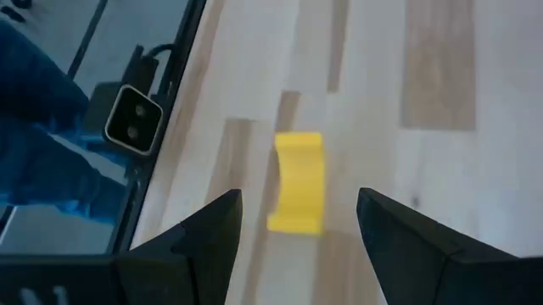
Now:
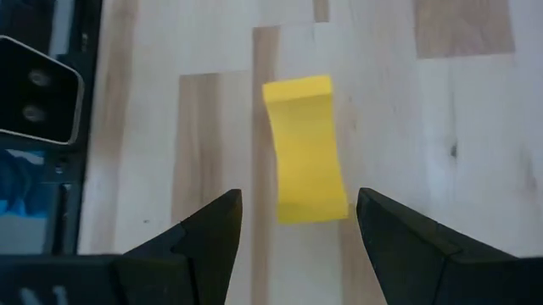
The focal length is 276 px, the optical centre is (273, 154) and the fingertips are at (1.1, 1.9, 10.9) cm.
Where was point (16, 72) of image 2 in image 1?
[128, 106]
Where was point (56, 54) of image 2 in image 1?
[151, 94]
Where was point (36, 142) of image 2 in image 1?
[127, 151]
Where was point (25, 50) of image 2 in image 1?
[136, 93]
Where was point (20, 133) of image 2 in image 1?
[122, 142]
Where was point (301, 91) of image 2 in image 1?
[300, 140]
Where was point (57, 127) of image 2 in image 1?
[142, 142]
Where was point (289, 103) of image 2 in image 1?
[293, 149]
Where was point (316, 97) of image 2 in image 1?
[311, 146]
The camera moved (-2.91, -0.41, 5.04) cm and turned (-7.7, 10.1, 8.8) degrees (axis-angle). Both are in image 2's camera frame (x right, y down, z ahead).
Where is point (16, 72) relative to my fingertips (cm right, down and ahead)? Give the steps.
In image 1: (128, 106)
Lens distortion: small
With the camera's turn undone = (128, 106) rotated by (7.7, -10.1, -8.8) degrees = (43, 89)
Disparity in x = 43 - 16 = 27 px
Pixels from centre = 43 - 273 = -230 px
Depth = (focal length * move right - pixels from centre * move ahead) / disparity = (276 * (-2.91) - (-230) * 5.04) / 27 = (-803.16 - (-1159.2)) / 27 = 356.04 / 27 = 13.2 cm
Right of the camera = (x - centre x) * depth / focal length = (16 - 273) * 13.2 / 276 = -12.3 cm
Down from the camera = (y - centre y) * depth / focal length = (72 - 154) * 13.2 / 276 = -3.9 cm
Offset = (right, down, depth) - fingertips = (-12.3, -3.9, 13.2) - (1.1, 1.9, 10.9) = (-13.4, -5.8, 2.3) cm
Between the fingers? no
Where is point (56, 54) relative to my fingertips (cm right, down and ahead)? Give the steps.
In image 1: (151, 94)
Lens distortion: small
With the camera's turn undone = (151, 94) rotated by (7.7, -10.1, -8.8) degrees = (69, 72)
Disparity in y = 72 - 54 = 18 px
Pixels from centre = 72 - 154 = -82 px
Depth = (focal length * move down - pixels from centre * move ahead) / disparity = (276 * (-0.41) - (-82) * 5.04) / 18 = (-113.16 - (-413.28)) / 18 = 300.12 / 18 = 16.7 cm
Right of the camera ≈ -13.3 cm
Down from the camera ≈ -6.1 cm
Offset = (right, down, depth) - fingertips = (-13.3, -6.1, 16.7) - (1.1, 1.9, 10.9) = (-14.4, -8.0, 5.8) cm
Between the fingers? no
